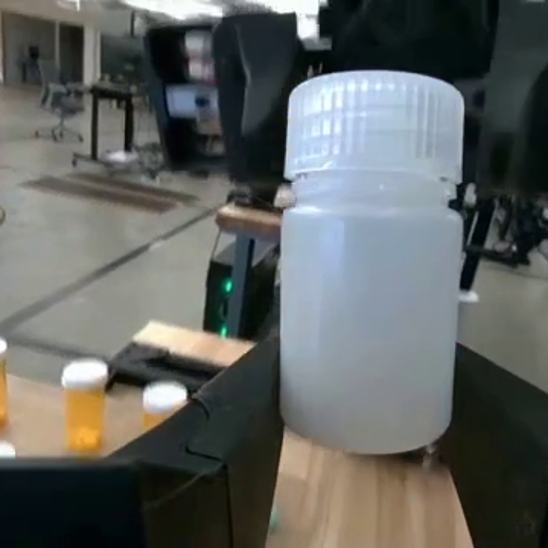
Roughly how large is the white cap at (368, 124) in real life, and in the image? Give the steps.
Real size ≈ 3.1 cm
Opposite edges: (288, 124), (463, 126)
Size in the image = √((463 − 288)² + (126 − 124)²) = 175 px
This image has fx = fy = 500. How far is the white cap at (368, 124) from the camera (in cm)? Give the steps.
Distance = focal length × real size / size in the image = 500 × 3.1 / 175 = 8.9 cm
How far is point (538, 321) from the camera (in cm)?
340.7
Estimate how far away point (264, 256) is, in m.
1.96
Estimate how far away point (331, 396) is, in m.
0.09
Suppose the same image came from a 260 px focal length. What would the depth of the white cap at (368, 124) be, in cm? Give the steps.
Distance = focal length × real size / size in the image = 260 × 3.1 / 175 = 4.6 cm
